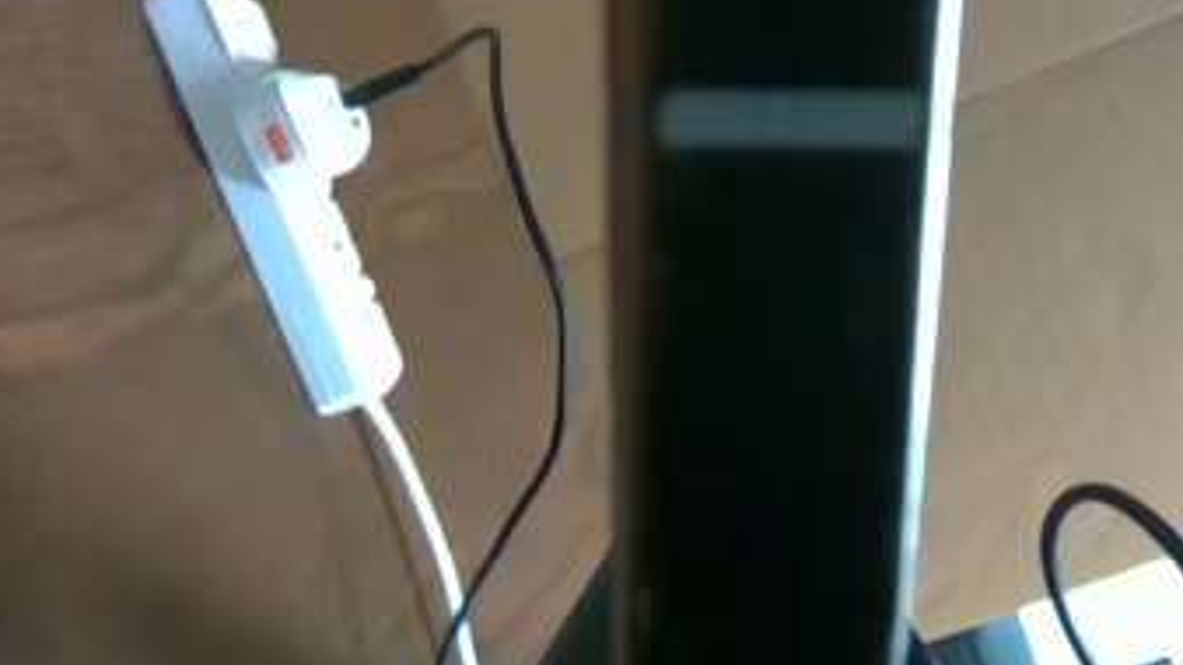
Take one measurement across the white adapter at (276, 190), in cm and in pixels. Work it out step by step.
Real size ~ 6.5 cm
Opposite edges: (228, 212), (367, 152)
Apparent size = sqrt((367 - 228)**2 + (212 - 152)**2) = 151 px
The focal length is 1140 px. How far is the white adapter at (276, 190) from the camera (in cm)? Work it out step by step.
Depth = focal length * real size / apparent size = 1140 * 6.5 / 151 = 49.1 cm
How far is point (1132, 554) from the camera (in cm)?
90.5
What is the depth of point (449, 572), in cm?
54.0
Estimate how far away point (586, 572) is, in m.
0.765
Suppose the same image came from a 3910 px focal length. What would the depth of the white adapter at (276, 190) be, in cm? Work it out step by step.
Depth = focal length * real size / apparent size = 3910 * 6.5 / 151 = 168.3 cm
